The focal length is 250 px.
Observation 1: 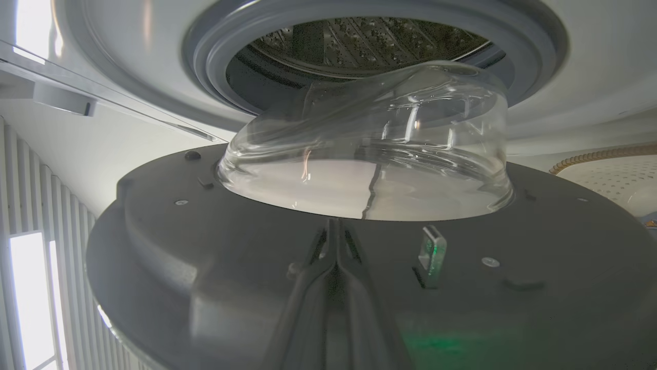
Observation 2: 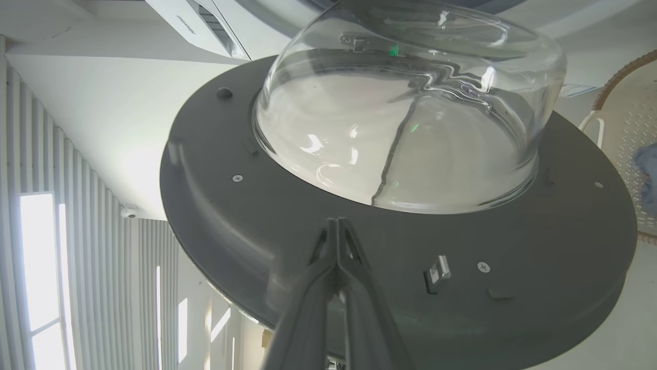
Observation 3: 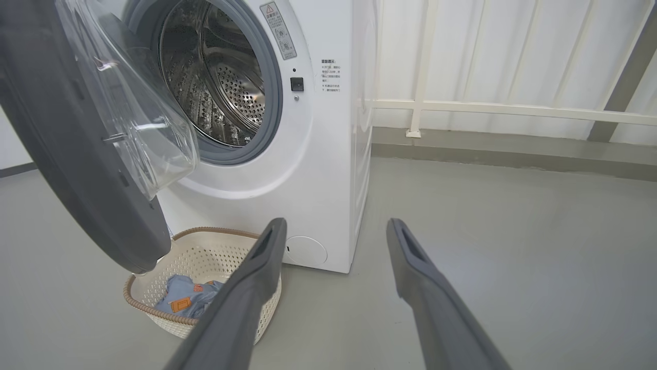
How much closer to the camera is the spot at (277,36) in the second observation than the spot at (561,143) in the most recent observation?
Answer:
720mm
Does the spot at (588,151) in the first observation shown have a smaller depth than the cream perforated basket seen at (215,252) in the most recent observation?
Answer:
yes
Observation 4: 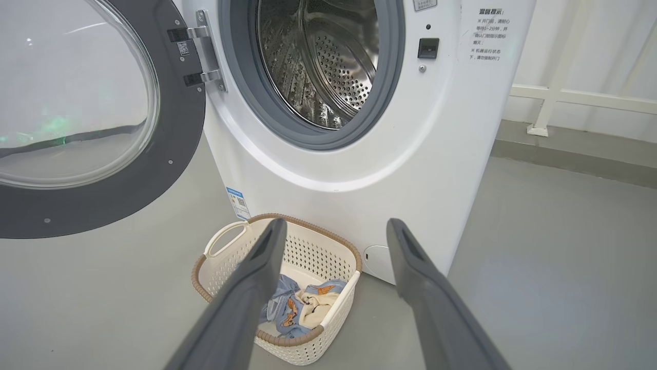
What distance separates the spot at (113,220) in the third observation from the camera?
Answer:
230mm
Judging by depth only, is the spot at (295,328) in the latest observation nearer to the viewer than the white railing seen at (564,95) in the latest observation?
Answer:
yes
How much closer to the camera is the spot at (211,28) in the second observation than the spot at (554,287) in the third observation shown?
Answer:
188mm
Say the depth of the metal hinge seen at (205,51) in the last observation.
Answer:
448mm
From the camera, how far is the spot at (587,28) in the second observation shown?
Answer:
308mm
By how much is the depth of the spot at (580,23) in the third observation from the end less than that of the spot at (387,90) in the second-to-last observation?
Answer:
909mm
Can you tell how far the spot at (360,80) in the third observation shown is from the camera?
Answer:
442mm
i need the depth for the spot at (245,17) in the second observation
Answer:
359mm
